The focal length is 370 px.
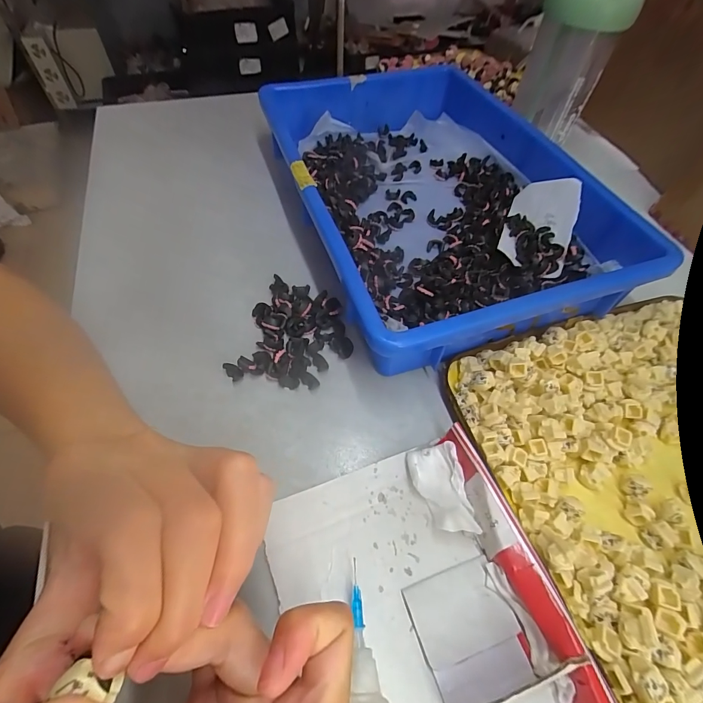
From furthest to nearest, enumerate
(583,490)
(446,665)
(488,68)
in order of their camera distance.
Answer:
1. (488,68)
2. (583,490)
3. (446,665)

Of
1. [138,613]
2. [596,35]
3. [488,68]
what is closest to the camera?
[138,613]

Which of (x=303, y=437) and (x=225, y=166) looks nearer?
(x=303, y=437)

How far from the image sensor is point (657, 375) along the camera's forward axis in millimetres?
272

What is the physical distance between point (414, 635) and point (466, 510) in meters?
0.069

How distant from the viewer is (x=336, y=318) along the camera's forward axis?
0.989 ft

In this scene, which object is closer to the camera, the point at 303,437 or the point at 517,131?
the point at 303,437

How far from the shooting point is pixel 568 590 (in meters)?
0.195

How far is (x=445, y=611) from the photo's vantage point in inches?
7.73

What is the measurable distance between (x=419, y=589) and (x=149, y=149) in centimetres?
52.0

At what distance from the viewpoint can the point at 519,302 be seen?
24.1cm

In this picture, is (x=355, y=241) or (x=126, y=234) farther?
(x=126, y=234)

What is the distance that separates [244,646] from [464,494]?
14.3cm

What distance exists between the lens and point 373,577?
20.7 cm

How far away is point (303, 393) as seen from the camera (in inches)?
10.76

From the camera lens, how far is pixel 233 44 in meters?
1.412

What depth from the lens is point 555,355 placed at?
263 millimetres

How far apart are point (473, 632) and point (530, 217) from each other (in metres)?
0.323

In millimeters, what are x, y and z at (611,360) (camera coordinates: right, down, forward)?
(197, 7, 280)

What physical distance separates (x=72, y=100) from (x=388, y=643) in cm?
236.3

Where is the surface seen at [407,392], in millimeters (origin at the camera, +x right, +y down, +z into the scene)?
(42, 31, 276)

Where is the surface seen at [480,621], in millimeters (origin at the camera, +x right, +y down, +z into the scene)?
(67, 141, 194)

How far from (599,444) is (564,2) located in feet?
1.225
